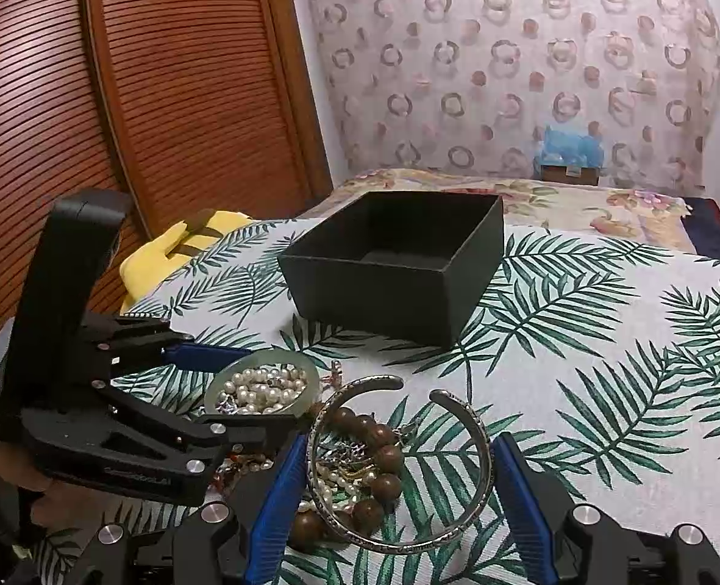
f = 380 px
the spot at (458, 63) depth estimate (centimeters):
175.6
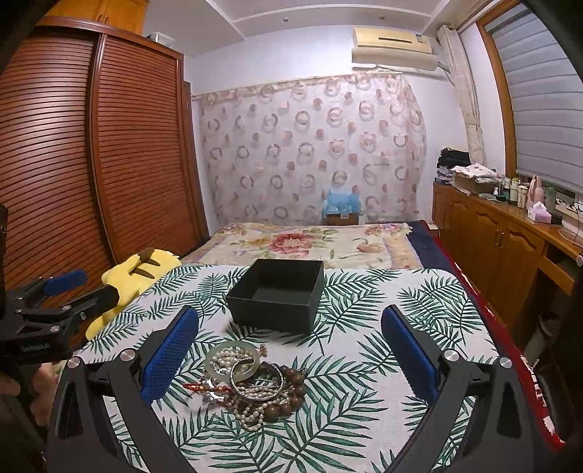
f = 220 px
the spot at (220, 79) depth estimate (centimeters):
187.4
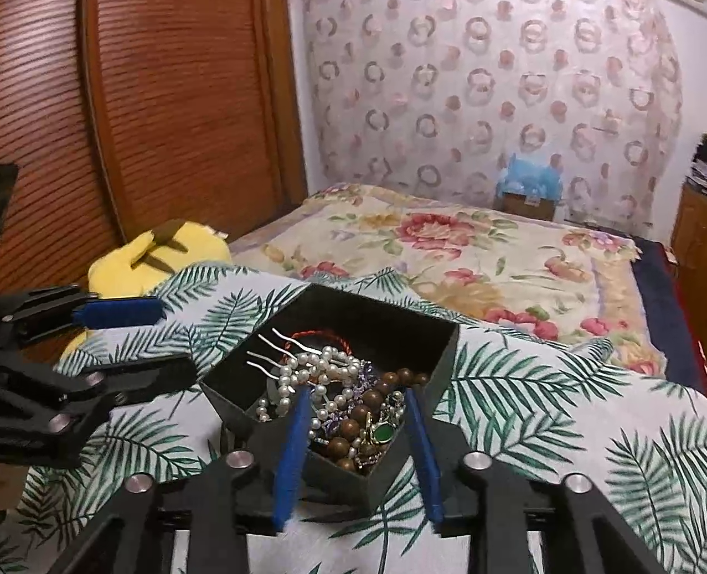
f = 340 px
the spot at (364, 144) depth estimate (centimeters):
210.0
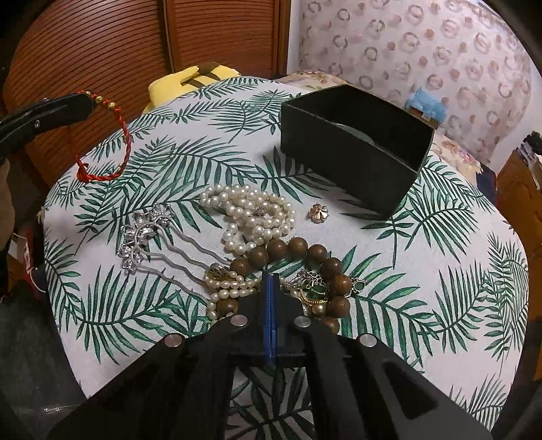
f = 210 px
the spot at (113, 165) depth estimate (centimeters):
20.9
